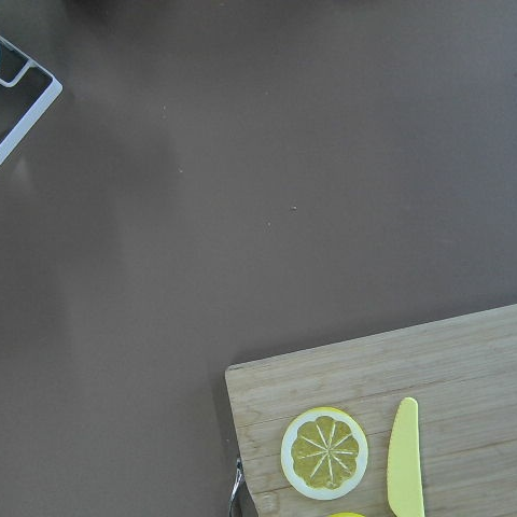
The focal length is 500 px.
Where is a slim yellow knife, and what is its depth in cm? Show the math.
Pixel: (405, 490)
Endpoints: (387, 458), (420, 456)
Span in the image = sqrt((420 - 387)**2 + (458 - 456)**2) = 33 px
True span ~ 2.1 cm
Distance from the camera = focal length * true span / span in the image = 500 * 2.1 / 33 = 31.8 cm
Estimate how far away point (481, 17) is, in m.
0.390
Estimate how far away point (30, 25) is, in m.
0.406
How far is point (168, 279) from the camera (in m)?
0.372
